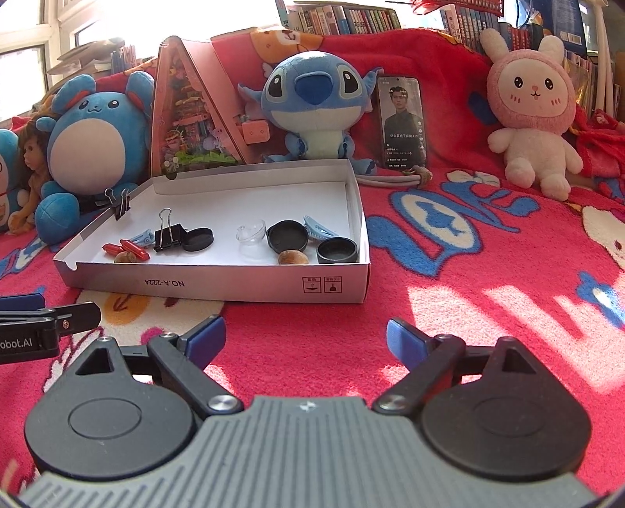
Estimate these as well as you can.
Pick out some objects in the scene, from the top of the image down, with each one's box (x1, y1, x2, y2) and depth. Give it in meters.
- book: [323, 5, 339, 35], 0.409 m
- book: [333, 6, 352, 34], 0.427 m
- book: [309, 9, 323, 35], 0.414 m
- blue plush toy: [239, 51, 382, 175], 0.335 m
- blue plush toy: [35, 71, 154, 245], 0.338 m
- smartphone: [376, 75, 427, 171], 0.421 m
- white cardboard box: [54, 159, 370, 303], 0.369 m
- black binder clip: [96, 188, 130, 220], 0.321 m
- blue plastic clip: [304, 216, 338, 241], 0.261 m
- black round cap: [267, 220, 309, 254], 0.266 m
- black round cap: [182, 228, 214, 252], 0.282 m
- blue plastic clip: [130, 229, 155, 248], 0.275 m
- black round cap: [317, 237, 358, 264], 0.246 m

